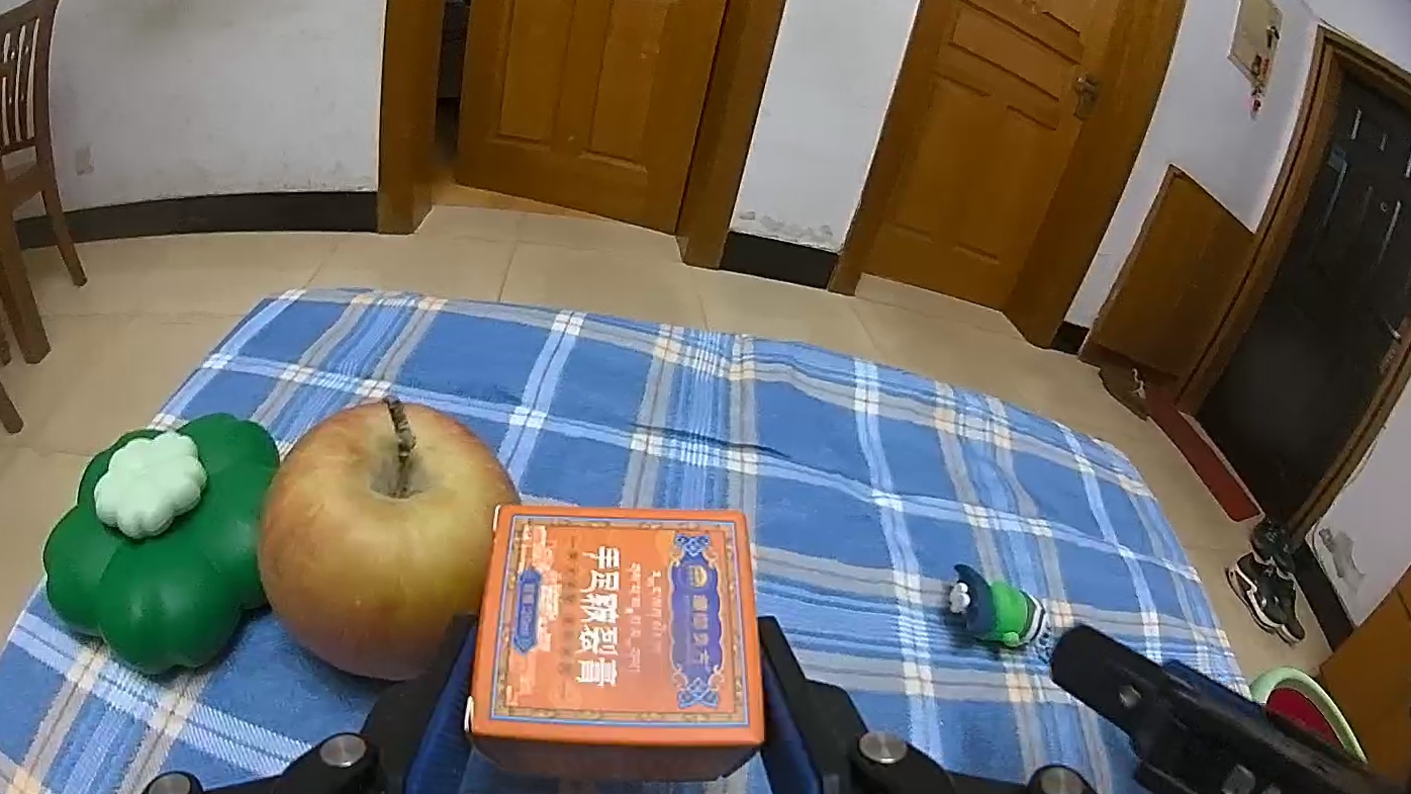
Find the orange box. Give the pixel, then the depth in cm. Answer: (620, 627), 10.0 cm
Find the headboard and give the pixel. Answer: The camera can't see the headboard from here.
